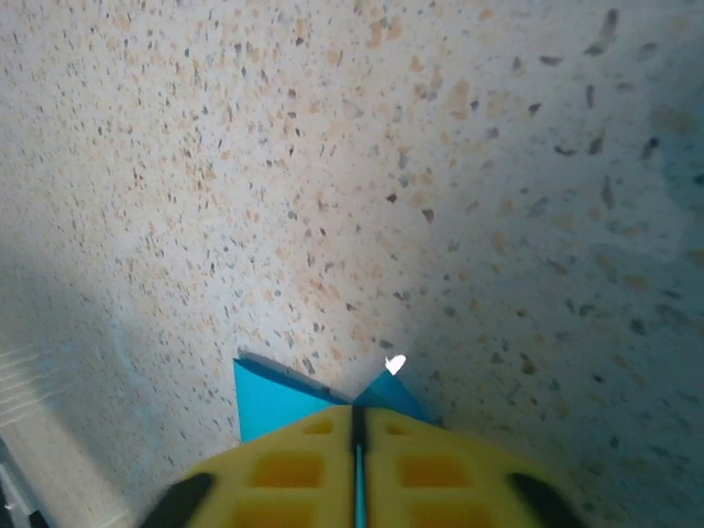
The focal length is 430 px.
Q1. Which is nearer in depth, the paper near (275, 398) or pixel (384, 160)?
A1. pixel (384, 160)

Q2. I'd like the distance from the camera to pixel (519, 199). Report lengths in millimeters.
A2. about 69 millimeters

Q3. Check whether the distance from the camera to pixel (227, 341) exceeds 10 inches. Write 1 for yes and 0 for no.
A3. 0

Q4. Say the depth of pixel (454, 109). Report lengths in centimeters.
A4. about 7.2 centimeters

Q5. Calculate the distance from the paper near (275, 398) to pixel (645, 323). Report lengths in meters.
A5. about 0.093 meters

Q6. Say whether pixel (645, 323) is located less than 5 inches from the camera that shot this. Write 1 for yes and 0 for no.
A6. 1

